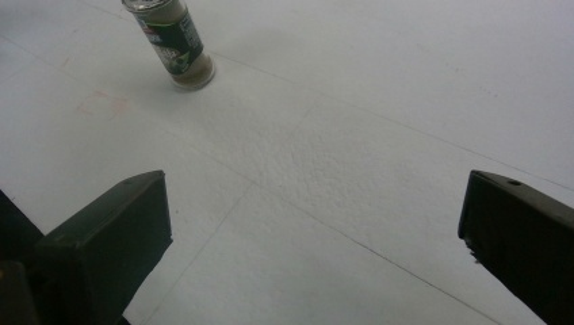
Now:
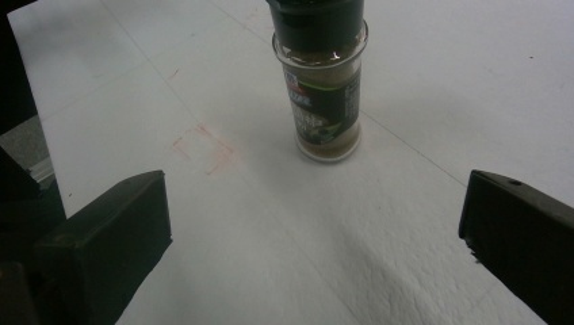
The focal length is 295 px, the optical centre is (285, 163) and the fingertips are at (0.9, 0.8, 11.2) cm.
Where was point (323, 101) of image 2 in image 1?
[168, 35]
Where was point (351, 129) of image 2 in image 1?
[200, 57]
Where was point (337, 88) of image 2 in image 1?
[173, 23]
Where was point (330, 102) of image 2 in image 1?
[173, 35]
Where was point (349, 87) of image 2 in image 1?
[182, 22]
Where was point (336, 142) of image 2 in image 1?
[193, 69]
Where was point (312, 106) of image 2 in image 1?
[162, 41]
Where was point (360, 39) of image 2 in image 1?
out of view
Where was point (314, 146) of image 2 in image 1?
[180, 77]
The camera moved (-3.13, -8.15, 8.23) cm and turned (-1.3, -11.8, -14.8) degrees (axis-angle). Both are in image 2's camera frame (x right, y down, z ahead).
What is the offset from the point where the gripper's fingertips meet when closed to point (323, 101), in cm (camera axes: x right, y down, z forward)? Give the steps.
In image 1: (168, 35)
Lens distortion: small
With the camera's turn undone = (168, 35) rotated by (1.3, 11.8, 14.8) degrees = (268, 16)
Disparity in y = 16 - 101 = -85 px
Pixels from centre = 16 - 163 = -147 px
Depth = (focal length * move down - pixels from centre * move ahead) / disparity = (295 * (-8.15) - (-147) * 8.23) / (-85) = (-2404.25 - (-1209.81)) / (-85) = -1194.44 / (-85) = 14.1 cm
Right of the camera = (x - centre x) * depth / focal length = (323 - 285) * 14.1 / 295 = 1.8 cm
Down from the camera = (y - centre y) * depth / focal length = (101 - 163) * 14.1 / 295 = -3.0 cm
From the fingertips = (right, down, depth) - fingertips = (1.8, -3.0, 14.1) - (0.9, 0.8, 11.2) = (0.9, -3.8, 2.9) cm
If I closed now, would that point be between the fingertips? no
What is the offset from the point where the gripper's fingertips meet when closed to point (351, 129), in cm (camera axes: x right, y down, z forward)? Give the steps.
In image 1: (200, 57)
Lens distortion: small
With the camera's turn undone = (200, 57) rotated by (1.3, 11.8, 14.8) degrees = (292, 42)
Disparity in y = 42 - 129 = -87 px
Pixels from centre = 42 - 163 = -121 px
Depth = (focal length * move down - pixels from centre * move ahead) / disparity = (295 * (-8.15) - (-121) * 8.23) / (-87) = (-2404.25 - (-995.83)) / (-87) = -1408.42 / (-87) = 16.2 cm
Right of the camera = (x - centre x) * depth / focal length = (351 - 285) * 16.2 / 295 = 3.6 cm
Down from the camera = (y - centre y) * depth / focal length = (129 - 163) * 16.2 / 295 = -1.9 cm
From the fingertips = (right, down, depth) - fingertips = (3.6, -1.9, 16.2) - (0.9, 0.8, 11.2) = (2.7, -2.7, 5.0) cm
If I closed now, would that point be between the fingertips? no
